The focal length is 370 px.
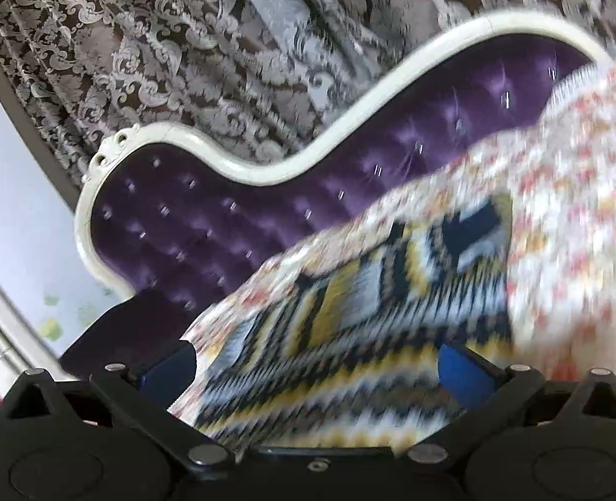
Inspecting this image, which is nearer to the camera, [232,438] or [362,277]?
[232,438]

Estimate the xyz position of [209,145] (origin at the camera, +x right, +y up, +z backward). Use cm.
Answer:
(-24.1, 25.4, -86.0)

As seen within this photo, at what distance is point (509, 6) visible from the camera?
47.2 centimetres

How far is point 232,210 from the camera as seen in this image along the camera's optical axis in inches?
34.26

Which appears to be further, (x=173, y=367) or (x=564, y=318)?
(x=564, y=318)

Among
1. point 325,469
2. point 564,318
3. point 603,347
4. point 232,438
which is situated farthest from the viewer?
point 232,438

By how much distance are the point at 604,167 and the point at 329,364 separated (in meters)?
0.337

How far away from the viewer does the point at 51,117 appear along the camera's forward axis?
0.899 meters

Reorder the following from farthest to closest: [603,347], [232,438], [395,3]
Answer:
[395,3] > [232,438] > [603,347]

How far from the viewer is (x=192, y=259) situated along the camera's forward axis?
0.913 m

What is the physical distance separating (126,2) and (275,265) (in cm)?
72.7

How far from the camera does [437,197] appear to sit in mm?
524

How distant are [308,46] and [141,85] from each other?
1.673ft

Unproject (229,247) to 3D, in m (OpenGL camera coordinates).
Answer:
(-0.192, 0.008, -0.895)

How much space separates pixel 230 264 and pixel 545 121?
0.747m

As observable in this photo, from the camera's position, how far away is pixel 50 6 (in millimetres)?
707

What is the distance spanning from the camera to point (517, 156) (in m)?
0.443

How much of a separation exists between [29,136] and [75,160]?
24.5 cm

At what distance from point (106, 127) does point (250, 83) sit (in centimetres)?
46.3

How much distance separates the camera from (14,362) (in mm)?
950

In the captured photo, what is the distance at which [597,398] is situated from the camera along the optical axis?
0.065 metres

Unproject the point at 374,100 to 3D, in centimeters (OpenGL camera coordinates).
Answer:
(12.2, 27.9, -64.6)

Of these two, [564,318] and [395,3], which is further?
[395,3]
